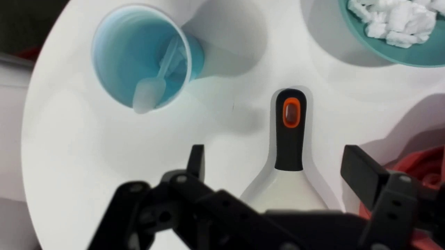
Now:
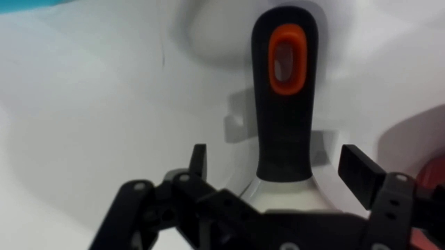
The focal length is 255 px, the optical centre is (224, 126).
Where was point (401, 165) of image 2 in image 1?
hidden
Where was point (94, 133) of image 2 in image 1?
[190, 140]
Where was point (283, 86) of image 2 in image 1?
[289, 123]
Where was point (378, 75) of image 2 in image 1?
[339, 122]
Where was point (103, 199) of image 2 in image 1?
hidden
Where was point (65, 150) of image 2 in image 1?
[172, 148]
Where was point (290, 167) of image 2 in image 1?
[291, 165]
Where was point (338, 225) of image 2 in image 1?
on the gripper
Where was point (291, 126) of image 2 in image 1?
[292, 143]
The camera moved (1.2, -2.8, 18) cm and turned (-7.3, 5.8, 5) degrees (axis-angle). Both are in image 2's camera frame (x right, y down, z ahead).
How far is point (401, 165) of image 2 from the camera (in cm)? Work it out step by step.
Same point in image 1: hidden, so can't triangulate
Depth ≈ 20.0 cm
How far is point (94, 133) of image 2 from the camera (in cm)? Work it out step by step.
Same point in image 1: (190, 140)
Lens distortion: small
Corrected for the turn = (190, 140) rotated by (7.3, -5.8, -5) degrees = (163, 112)
Parallax in x = 163 − 94 = 69 px
Pixels from centre = 163 − 224 = -61 px
Depth = (focal length × move right − pixels from centre × move ahead) ÷ parallax = (255 × 1.2 − (-61) × 18) ÷ 69 = (306 − (-1098)) ÷ 69 = 1404 ÷ 69 = 20.3 cm
